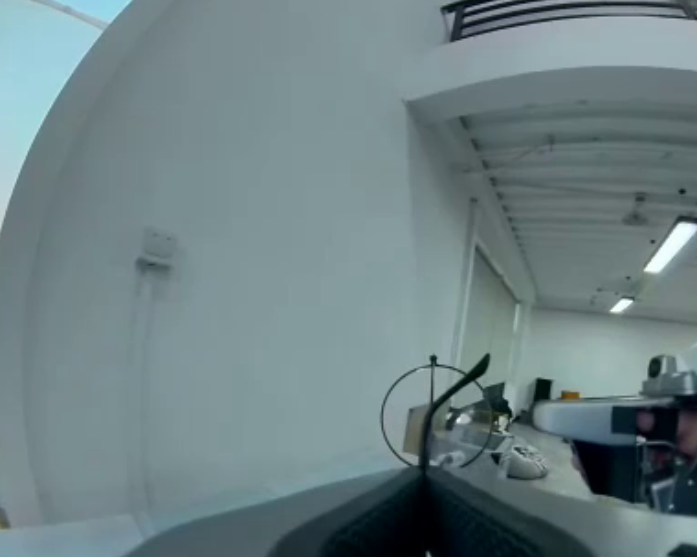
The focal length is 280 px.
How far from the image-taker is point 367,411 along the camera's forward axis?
120.7 centimetres

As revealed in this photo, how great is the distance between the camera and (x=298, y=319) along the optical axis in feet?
3.166

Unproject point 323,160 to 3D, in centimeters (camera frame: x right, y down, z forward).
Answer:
(-10.2, -44.4, 105.3)

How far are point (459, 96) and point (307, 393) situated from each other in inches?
61.73

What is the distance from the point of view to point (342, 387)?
3.611 ft

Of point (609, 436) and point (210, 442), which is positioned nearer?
point (609, 436)

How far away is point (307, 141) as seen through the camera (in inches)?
39.21

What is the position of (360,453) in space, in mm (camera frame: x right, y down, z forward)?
(15, 534, 749)

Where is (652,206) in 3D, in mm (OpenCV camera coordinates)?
(2385, -754, 1426)

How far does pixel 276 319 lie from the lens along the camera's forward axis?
2.968 ft

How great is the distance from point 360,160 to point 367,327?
73.0 centimetres

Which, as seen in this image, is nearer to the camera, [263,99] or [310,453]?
[263,99]

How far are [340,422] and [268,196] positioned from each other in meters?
0.899

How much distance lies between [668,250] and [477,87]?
2123mm

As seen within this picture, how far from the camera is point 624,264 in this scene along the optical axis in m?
2.306

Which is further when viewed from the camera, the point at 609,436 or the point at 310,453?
the point at 310,453

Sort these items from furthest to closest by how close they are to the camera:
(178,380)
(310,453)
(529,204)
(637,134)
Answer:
(529,204)
(637,134)
(310,453)
(178,380)

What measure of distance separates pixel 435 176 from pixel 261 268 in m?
1.300

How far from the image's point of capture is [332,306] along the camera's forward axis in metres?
1.083

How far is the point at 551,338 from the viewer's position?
396.7 cm

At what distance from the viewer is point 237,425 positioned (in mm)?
772

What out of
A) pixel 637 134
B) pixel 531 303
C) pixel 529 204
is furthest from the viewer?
pixel 531 303

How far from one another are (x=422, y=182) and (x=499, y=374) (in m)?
3.431
